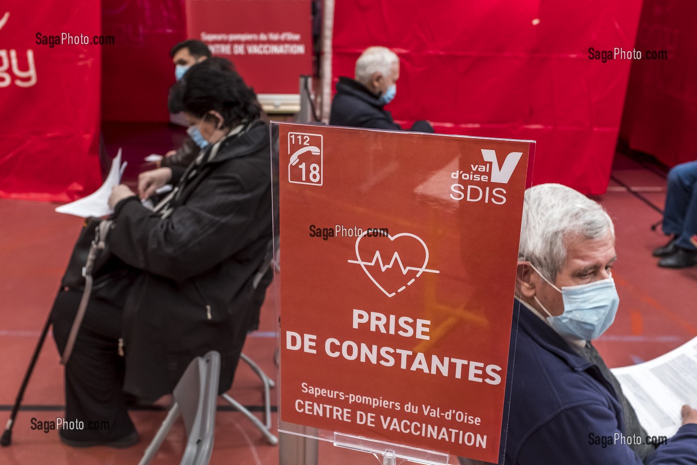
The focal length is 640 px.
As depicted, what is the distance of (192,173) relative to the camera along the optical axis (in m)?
2.33

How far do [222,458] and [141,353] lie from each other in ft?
1.93

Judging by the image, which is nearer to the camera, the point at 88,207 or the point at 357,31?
the point at 88,207

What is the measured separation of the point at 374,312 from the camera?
825 mm

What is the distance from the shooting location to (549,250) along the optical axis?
1342 millimetres

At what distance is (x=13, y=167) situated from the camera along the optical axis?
16.3ft

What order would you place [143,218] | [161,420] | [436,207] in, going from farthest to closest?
[161,420] > [143,218] > [436,207]

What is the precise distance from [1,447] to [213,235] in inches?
50.7

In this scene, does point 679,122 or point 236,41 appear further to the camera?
point 679,122

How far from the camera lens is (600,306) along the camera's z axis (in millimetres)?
1376

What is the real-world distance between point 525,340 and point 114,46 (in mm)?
6723

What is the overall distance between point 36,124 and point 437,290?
4.82 metres

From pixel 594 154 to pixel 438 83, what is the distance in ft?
4.77

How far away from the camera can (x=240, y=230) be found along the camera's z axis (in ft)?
7.29

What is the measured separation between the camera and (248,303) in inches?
93.9

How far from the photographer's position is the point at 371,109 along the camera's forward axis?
362cm

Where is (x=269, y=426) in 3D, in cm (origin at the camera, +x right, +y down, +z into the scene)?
(-33, 81, 268)

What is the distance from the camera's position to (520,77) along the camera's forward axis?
5.24m

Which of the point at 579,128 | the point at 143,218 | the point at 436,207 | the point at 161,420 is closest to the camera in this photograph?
the point at 436,207

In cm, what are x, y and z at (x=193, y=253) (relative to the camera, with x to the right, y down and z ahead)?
(-52, 7, 216)

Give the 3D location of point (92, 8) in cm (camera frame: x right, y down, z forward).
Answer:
(-184, -161, 459)

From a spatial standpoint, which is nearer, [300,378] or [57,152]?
[300,378]

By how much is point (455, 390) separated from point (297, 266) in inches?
10.2
